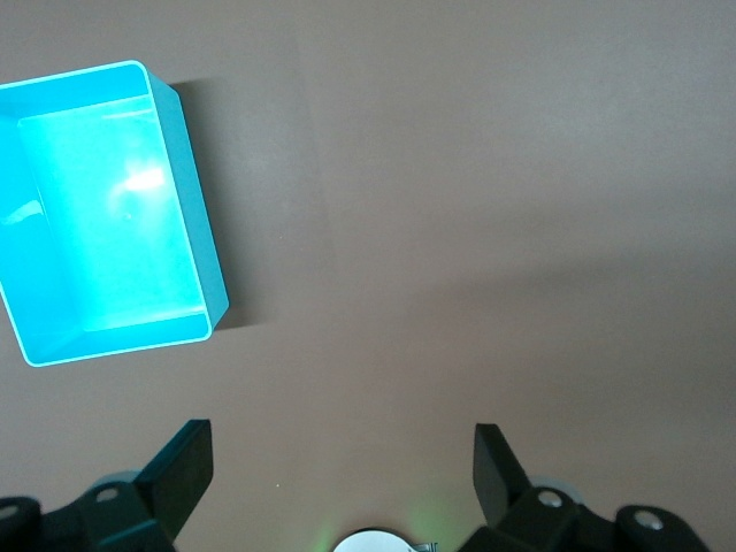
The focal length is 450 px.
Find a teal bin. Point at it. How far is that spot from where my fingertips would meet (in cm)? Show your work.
Where the fingertips would meet: pixel (343, 449), depth: about 16.4 cm
Teal bin: pixel (110, 267), depth: about 62.6 cm
Ahead = object depth - fingertip depth = 62.6 - 16.4 = 46.2 cm
Right of the fingertips: about -35.8 cm
Down from the fingertips: about -8.1 cm
Distance = sqrt(ahead^2 + right^2 + down^2) = sqrt(46.2^2 + (-35.8)^2 + (-8.1)^2) = 59.0 cm
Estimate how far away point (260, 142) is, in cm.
58.4
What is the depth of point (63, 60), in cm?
56.3
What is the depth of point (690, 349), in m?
0.64
